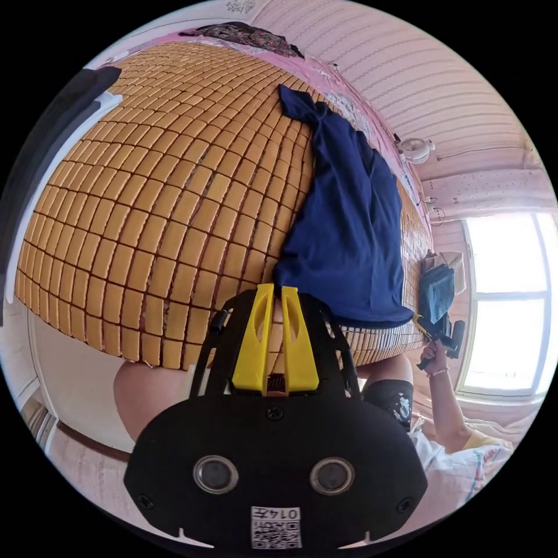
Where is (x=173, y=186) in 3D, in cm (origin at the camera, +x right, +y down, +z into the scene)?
(-12.0, -10.8, 13.8)

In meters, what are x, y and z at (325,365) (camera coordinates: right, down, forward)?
(0.019, 0.036, 0.067)

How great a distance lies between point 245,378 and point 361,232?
0.315 m

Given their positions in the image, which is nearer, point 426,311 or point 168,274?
point 168,274

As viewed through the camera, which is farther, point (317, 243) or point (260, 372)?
point (317, 243)

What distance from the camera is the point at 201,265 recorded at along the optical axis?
158 mm

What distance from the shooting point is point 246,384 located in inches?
2.31

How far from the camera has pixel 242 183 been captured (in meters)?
0.181

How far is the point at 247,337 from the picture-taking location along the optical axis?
0.259 ft

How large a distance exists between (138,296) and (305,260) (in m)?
0.204

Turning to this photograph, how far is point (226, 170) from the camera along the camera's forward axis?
0.169 meters

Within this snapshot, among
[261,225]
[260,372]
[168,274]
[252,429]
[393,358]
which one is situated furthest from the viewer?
[393,358]

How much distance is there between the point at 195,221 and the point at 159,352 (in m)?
0.144

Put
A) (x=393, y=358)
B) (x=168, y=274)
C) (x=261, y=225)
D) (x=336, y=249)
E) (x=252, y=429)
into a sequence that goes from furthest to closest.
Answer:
(x=393, y=358), (x=336, y=249), (x=261, y=225), (x=168, y=274), (x=252, y=429)

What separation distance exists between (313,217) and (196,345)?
230mm

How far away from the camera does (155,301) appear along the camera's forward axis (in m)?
0.133

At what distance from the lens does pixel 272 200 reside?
0.204 meters

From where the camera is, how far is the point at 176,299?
0.144m

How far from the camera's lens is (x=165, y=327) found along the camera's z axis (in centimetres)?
13.8

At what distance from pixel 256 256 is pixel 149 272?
0.119 metres

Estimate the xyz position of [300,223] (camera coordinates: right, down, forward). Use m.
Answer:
(0.026, -0.086, 0.220)

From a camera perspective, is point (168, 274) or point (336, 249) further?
point (336, 249)

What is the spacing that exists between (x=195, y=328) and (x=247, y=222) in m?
0.133
